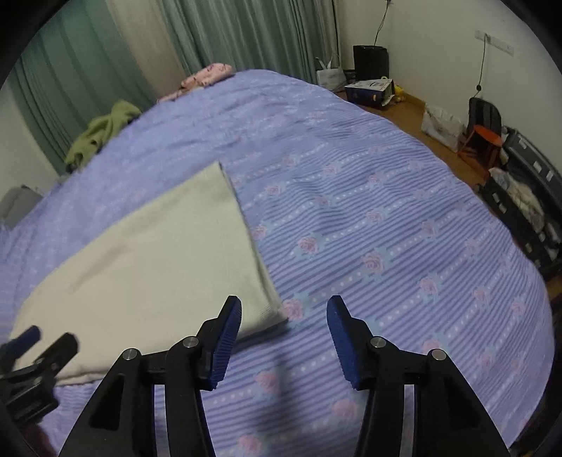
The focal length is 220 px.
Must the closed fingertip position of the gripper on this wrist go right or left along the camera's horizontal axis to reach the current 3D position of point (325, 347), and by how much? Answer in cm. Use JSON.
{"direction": "right", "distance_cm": 3.3}

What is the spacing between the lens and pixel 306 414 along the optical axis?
0.428ft

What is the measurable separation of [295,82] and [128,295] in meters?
0.745

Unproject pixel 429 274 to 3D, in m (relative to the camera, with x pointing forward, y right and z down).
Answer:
(0.179, 0.143, 0.032)

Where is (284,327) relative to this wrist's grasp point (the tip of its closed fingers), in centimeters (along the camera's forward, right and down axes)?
(4.7, -0.1, 3.6)

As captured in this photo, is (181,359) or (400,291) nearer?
(181,359)

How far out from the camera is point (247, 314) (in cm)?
17.1

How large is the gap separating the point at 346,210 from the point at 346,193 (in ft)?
0.094

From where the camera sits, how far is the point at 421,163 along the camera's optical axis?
278mm

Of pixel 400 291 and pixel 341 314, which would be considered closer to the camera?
pixel 341 314

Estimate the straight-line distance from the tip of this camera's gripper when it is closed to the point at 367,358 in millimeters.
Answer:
68

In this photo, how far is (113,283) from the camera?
0.727 ft

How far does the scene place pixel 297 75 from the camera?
1667 mm

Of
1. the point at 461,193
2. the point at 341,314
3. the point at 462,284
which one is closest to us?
the point at 341,314

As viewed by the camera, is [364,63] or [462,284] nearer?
[462,284]

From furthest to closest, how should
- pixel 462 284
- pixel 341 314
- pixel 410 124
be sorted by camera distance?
1. pixel 410 124
2. pixel 462 284
3. pixel 341 314

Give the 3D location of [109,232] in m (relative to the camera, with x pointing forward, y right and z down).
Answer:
(0.275, -0.292, -0.015)

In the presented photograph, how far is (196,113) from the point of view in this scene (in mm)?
540

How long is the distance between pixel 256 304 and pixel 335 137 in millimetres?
303

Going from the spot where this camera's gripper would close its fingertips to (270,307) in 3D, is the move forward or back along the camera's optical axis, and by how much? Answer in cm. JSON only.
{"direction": "forward", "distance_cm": 4.3}

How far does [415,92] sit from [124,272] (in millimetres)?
2356

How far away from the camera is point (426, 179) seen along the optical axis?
0.839 ft

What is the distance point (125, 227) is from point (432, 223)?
0.425 metres

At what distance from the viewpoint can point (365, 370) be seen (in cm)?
6.2

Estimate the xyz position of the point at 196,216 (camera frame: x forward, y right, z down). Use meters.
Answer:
(0.259, -0.112, -0.033)

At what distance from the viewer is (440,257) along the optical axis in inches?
7.35

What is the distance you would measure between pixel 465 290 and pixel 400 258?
84 mm
